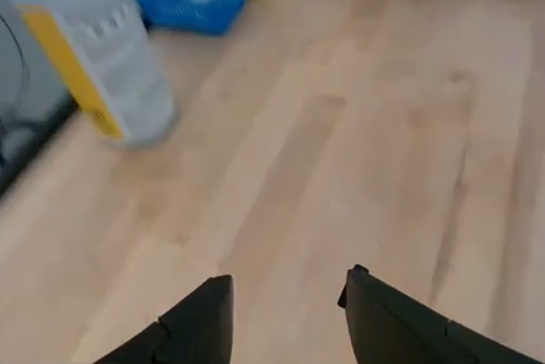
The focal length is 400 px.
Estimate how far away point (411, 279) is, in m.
0.34
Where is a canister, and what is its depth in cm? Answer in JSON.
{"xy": [118, 63], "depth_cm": 40.9}
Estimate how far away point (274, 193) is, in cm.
41.9
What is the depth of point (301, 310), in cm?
34.3
